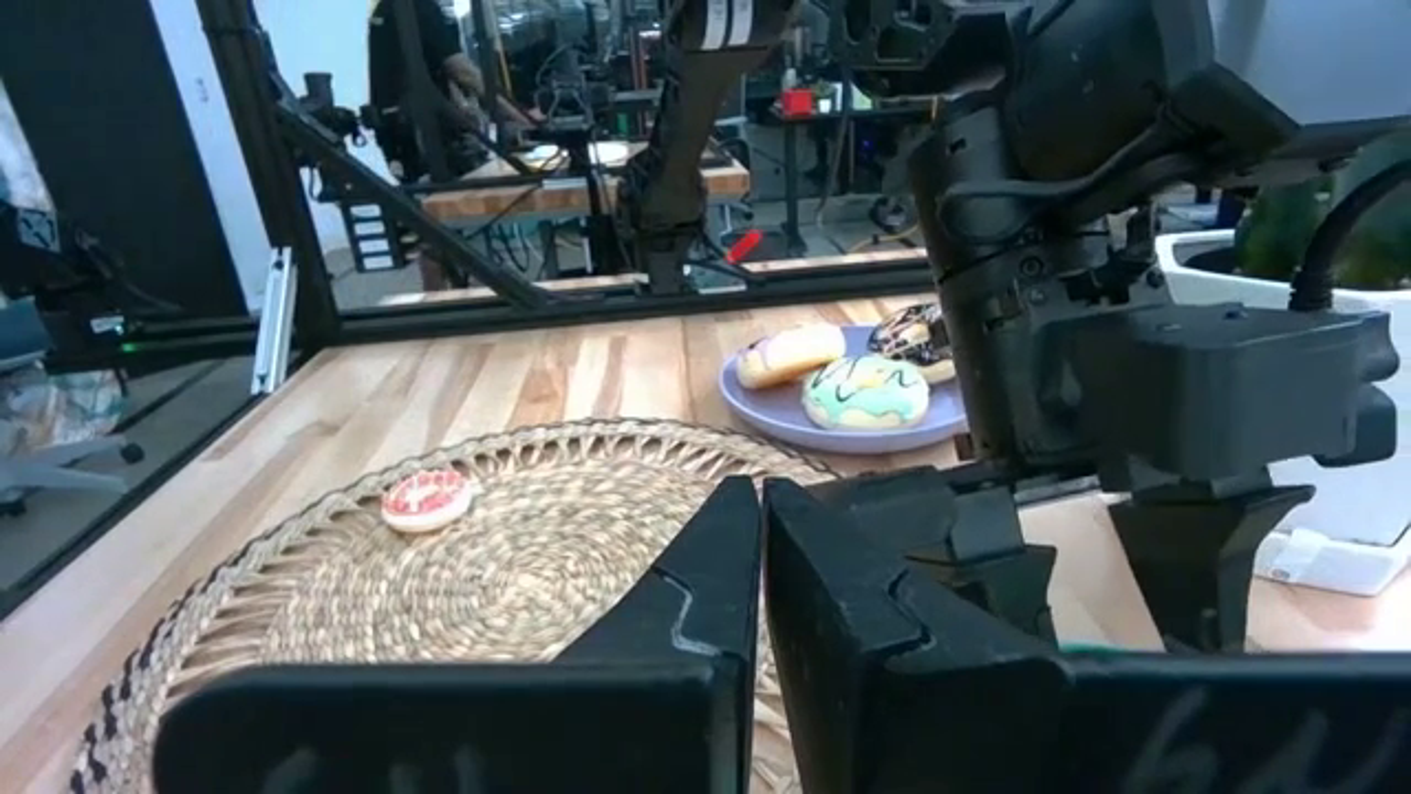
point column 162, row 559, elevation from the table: 0.0 cm.
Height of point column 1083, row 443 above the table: 12.4 cm.
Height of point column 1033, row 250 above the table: 17.5 cm.
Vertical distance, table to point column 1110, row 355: 15.5 cm.
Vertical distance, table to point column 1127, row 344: 16.0 cm.
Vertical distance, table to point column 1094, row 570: 0.0 cm.
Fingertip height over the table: 16.8 cm.
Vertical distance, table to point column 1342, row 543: 2.2 cm.
